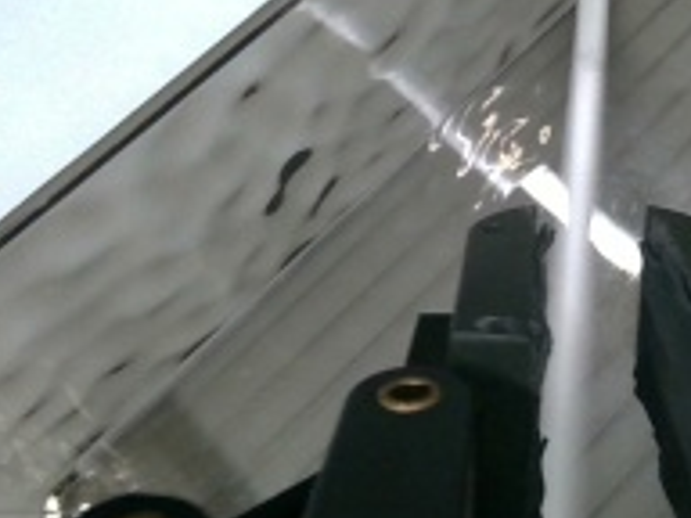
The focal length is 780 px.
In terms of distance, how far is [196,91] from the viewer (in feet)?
0.43

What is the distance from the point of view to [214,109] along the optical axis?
137mm

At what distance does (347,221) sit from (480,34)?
56 millimetres

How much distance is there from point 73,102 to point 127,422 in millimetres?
91

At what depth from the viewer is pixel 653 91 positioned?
0.604ft

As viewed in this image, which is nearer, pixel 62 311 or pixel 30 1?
pixel 62 311

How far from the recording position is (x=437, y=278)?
185mm

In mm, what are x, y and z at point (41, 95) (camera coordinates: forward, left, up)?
(234, 81, 46)

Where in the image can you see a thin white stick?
(577,142)

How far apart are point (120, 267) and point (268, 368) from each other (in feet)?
0.16

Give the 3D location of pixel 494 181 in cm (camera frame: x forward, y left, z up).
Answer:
(18.9, -3.7, 1.9)

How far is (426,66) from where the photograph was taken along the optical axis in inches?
6.82

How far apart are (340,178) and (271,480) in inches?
2.73

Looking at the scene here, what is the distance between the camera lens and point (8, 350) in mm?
149

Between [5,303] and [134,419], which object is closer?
[5,303]

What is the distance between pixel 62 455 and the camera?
0.614 feet

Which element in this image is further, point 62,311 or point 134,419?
point 134,419

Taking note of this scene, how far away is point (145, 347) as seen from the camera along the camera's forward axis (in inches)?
7.07
